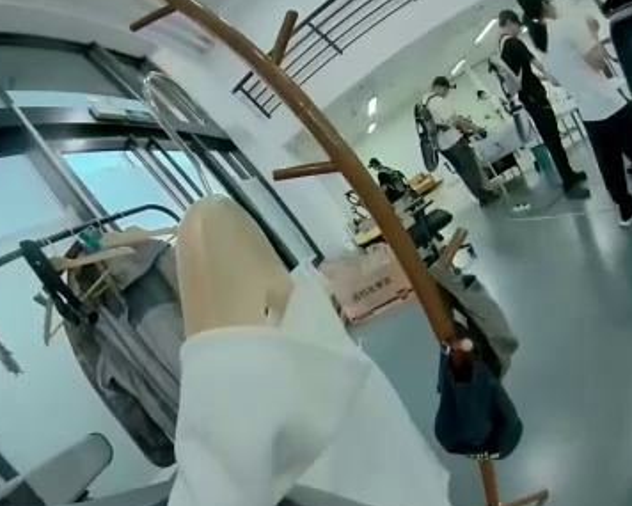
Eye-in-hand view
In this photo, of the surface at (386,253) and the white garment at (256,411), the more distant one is the surface at (386,253).
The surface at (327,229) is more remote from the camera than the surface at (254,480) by 359 cm.
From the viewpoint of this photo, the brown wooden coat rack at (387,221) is 40 cm away.
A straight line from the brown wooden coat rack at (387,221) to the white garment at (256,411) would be 37 cm long.
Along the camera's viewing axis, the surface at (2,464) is 23 cm out.
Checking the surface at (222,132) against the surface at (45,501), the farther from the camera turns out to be the surface at (222,132).
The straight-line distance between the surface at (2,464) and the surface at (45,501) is 80 cm.
